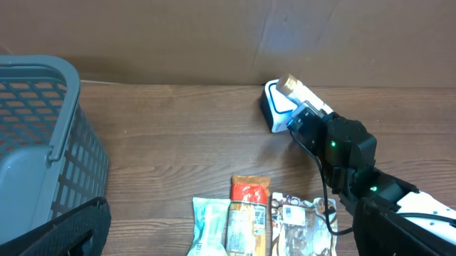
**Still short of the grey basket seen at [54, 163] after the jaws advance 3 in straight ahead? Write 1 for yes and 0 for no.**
1

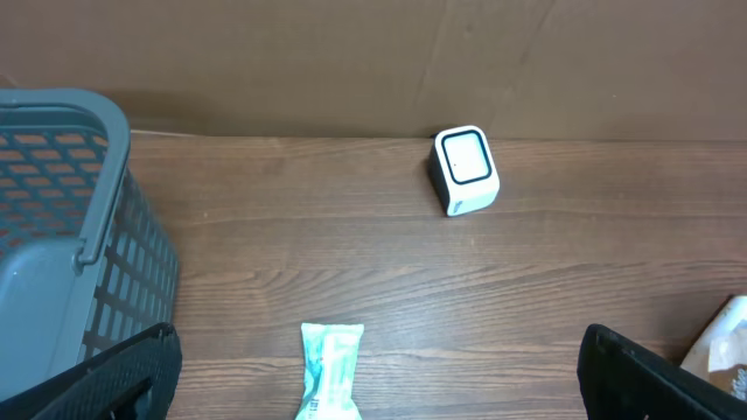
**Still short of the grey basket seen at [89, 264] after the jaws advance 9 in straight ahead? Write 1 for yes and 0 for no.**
0

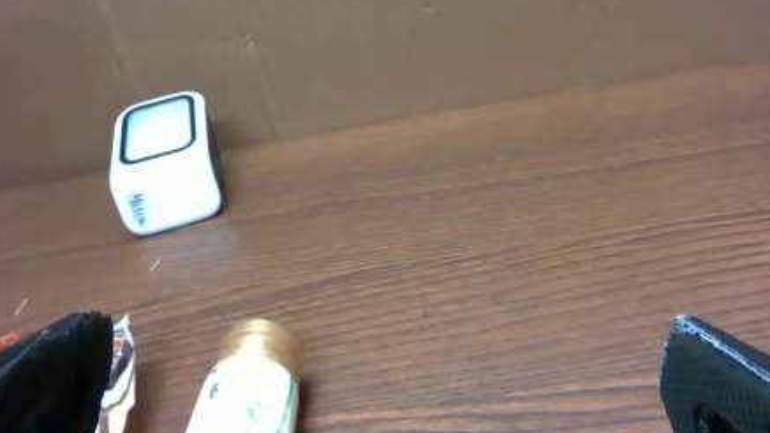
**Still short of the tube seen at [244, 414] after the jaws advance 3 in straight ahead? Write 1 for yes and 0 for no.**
1

